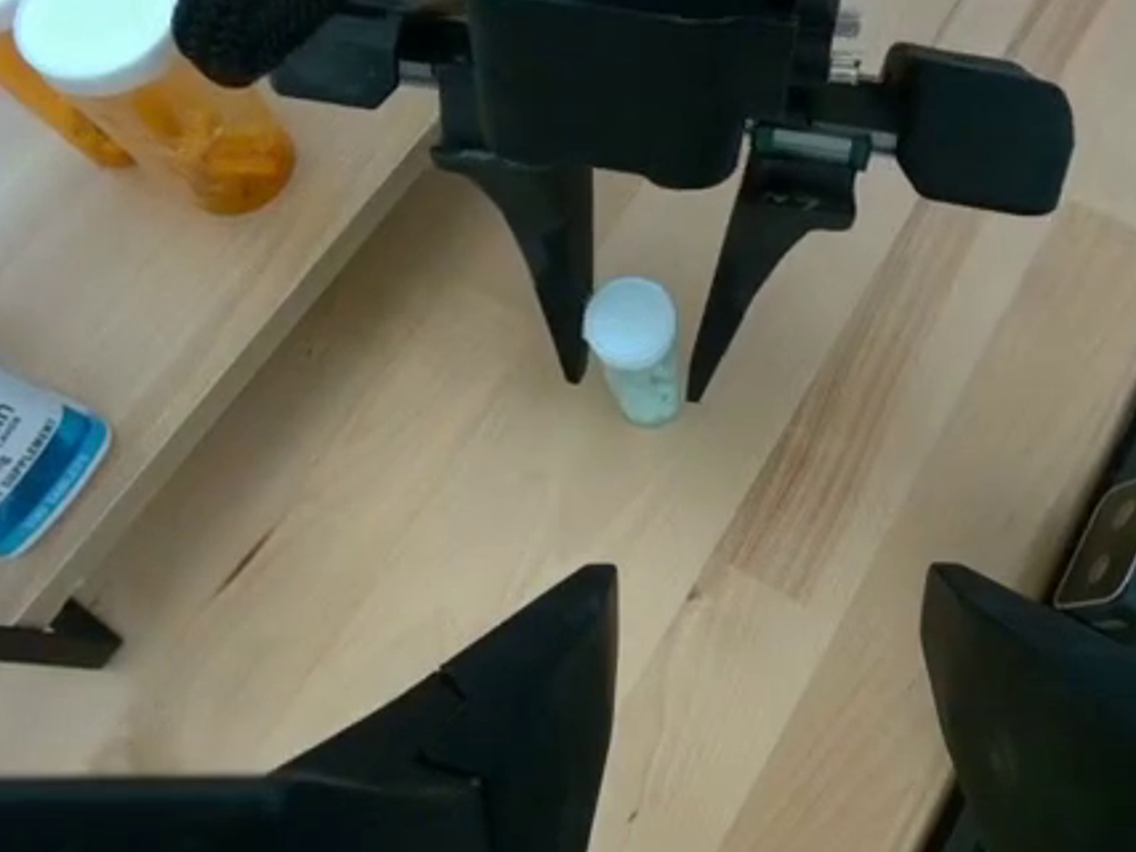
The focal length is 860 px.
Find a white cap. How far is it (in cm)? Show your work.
Position in the image: (631, 310)
Endpoints: (629, 278), (629, 368)
Size in pixels = 368 - 278 = 90 px
Real size ≈ 2.7 cm
Depth = focal length · real size / size in pixels = 860 · 2.7 / 90 = 25.8 cm
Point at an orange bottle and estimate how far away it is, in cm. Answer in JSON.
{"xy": [198, 131], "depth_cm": 24.7}
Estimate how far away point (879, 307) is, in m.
0.309
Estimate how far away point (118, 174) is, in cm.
28.8
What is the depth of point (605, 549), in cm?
28.7
